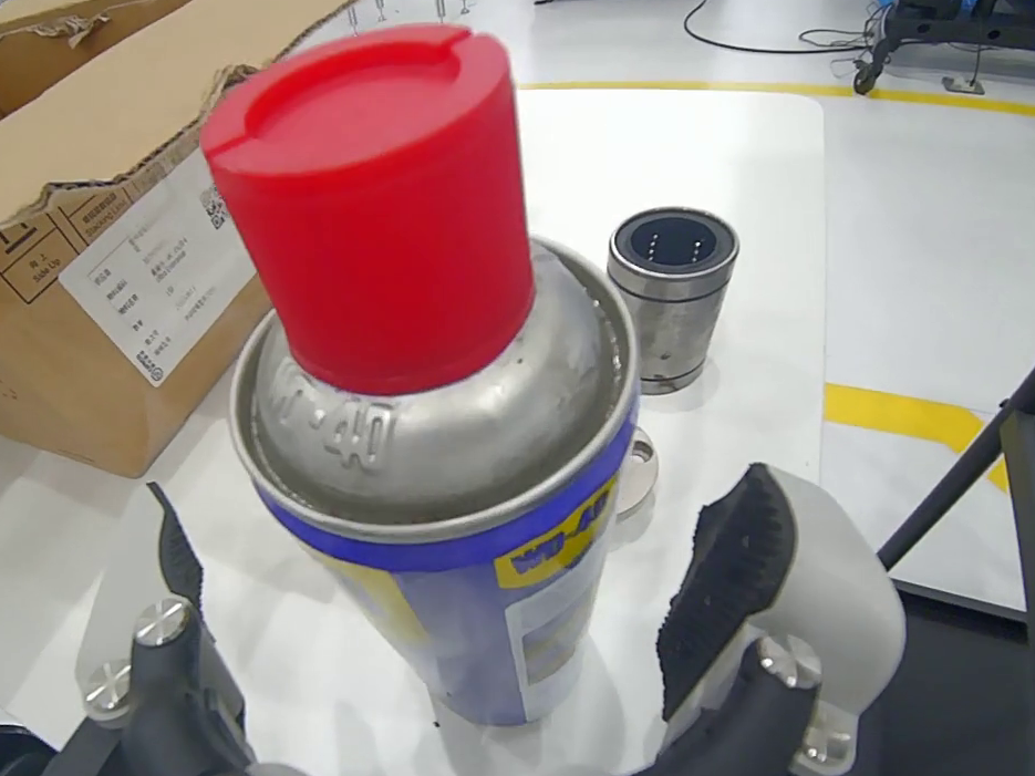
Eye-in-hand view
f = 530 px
1. How much is the distance from the spray can seen at (433,400) to the red cap seen at (363,164)?
around 3 centimeters
2. I'm about to grab the red cap. How wide is it?
around 3 centimeters
3. Of the red cap and the spray can seen at (433,400), which sits deeper in the scene?
the spray can
